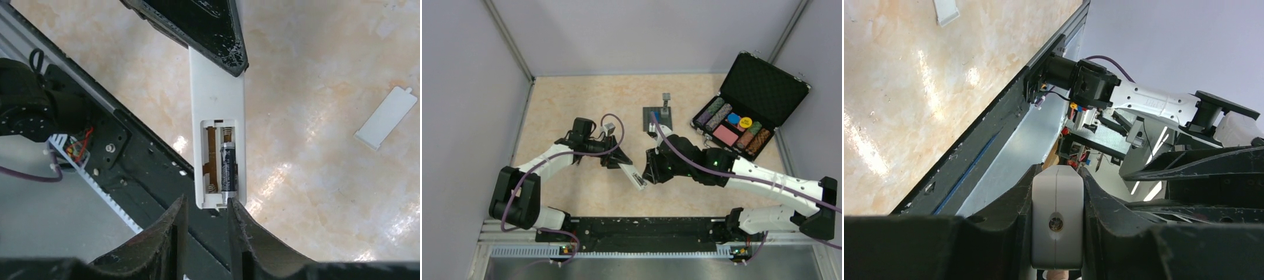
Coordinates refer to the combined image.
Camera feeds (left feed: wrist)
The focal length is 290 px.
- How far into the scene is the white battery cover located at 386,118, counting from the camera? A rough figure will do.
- 29 centimetres.
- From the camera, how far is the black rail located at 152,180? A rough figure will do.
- 41 centimetres.
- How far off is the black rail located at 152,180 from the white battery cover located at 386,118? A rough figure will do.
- 30 centimetres.
